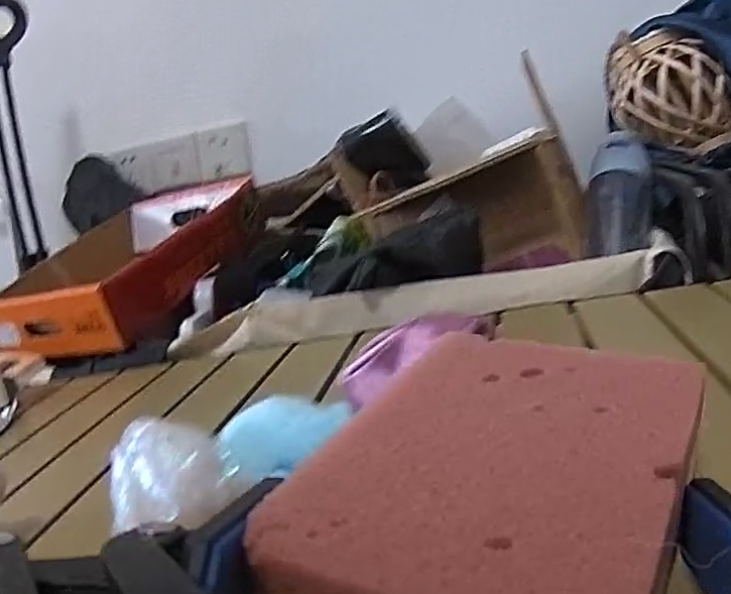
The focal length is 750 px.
| pixel (117, 146) observed depth | 123.4 centimetres. |
| pixel (160, 48) observed depth | 119.7 centimetres. |
| pixel (175, 265) observed depth | 81.8 centimetres. |
| pixel (185, 9) observed depth | 118.1 centimetres. |
